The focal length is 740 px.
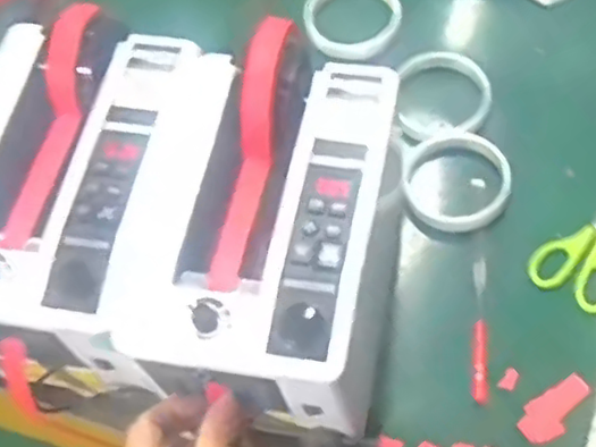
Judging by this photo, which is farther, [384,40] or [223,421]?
[384,40]

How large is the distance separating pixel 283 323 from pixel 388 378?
146 millimetres

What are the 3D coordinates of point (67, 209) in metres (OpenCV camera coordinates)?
(-0.140, -0.008, 0.464)

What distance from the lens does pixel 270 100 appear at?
1.529ft

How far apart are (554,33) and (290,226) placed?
365mm

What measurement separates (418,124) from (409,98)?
0.027m

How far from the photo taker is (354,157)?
1.467 ft

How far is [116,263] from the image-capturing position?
43.3 centimetres

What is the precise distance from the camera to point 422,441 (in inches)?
19.83

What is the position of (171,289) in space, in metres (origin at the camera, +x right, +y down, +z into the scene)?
(-0.071, 0.038, 0.423)

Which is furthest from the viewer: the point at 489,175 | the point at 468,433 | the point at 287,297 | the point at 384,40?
the point at 384,40

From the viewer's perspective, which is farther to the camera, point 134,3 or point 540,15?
point 134,3

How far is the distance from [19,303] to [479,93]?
1.308 feet

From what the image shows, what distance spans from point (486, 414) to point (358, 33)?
1.227 feet

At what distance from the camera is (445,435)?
50.1cm

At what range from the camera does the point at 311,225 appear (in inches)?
16.68

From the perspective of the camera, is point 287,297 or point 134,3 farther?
point 134,3

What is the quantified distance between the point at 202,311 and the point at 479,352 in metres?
0.217

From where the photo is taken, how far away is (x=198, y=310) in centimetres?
40.6

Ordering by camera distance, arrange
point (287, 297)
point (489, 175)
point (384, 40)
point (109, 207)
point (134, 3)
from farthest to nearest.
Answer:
point (134, 3)
point (384, 40)
point (489, 175)
point (109, 207)
point (287, 297)

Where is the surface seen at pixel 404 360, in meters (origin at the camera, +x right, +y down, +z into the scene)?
(0.075, 0.097, 0.517)

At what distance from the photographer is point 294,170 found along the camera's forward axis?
1.481 feet

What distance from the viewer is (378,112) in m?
0.459
